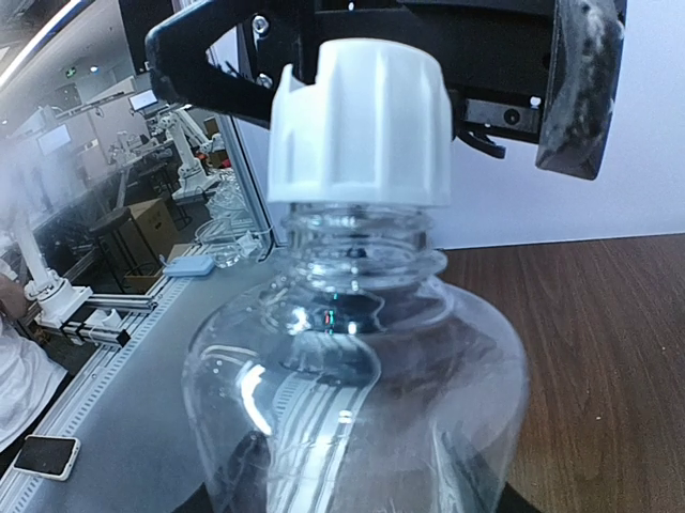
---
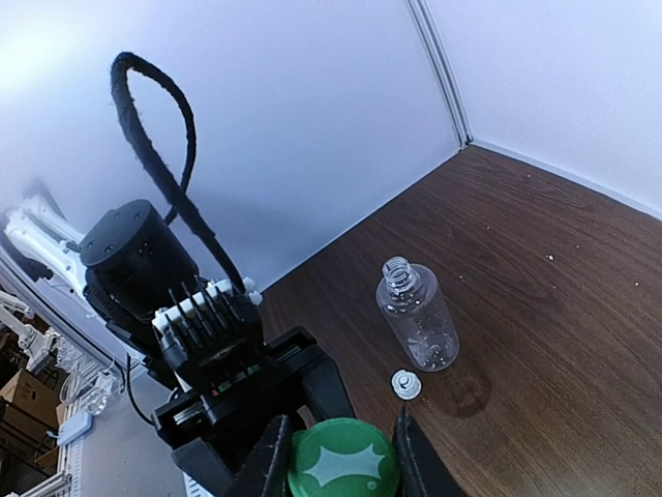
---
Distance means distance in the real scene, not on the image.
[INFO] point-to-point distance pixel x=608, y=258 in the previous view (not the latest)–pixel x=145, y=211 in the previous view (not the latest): 2.75 m
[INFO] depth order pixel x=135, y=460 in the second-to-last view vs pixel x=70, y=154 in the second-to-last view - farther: pixel x=70, y=154 in the second-to-last view
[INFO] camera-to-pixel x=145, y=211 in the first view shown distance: 2.41 m
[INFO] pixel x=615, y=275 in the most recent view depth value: 0.37 m
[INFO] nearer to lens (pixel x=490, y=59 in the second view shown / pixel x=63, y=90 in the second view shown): pixel x=63, y=90 in the second view shown
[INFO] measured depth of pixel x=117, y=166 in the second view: 0.53 m
